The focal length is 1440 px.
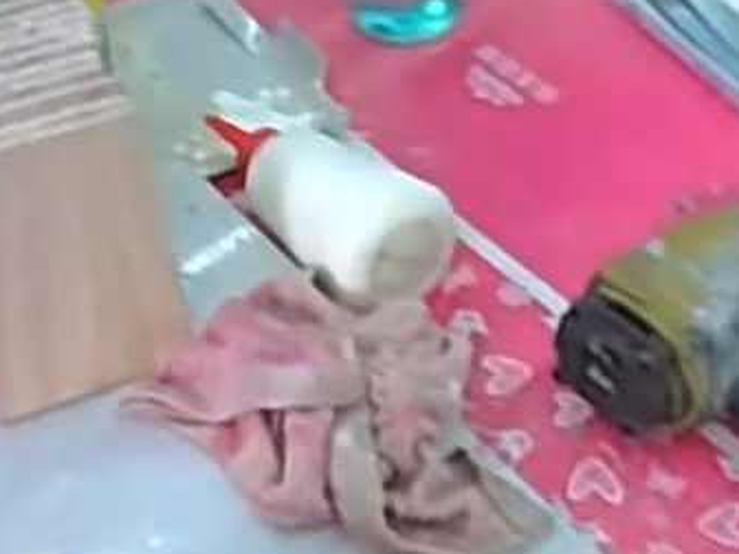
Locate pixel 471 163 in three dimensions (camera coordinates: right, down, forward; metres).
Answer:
(0.052, -0.058, 0.734)

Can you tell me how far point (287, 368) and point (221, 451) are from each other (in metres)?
0.04

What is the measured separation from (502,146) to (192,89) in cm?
17.0

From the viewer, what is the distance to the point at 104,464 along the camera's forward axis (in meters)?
0.58

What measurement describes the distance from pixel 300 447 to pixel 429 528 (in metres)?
0.06

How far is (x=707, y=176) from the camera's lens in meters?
0.72

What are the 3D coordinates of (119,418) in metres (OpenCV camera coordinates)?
(-0.103, 0.058, 0.598)

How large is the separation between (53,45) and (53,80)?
2.2 centimetres

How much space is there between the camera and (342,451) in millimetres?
561

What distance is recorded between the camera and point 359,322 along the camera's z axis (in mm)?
609

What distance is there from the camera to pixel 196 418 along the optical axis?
0.59 meters

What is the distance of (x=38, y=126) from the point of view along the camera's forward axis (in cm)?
58.1

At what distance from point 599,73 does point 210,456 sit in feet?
1.07

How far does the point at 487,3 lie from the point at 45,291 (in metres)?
0.34

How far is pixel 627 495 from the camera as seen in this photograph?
58.2cm

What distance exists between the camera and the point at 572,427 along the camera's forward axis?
609mm

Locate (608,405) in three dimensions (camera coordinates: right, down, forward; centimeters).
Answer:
(9.5, 5.1, 58.2)

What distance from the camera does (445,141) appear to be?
74.5cm
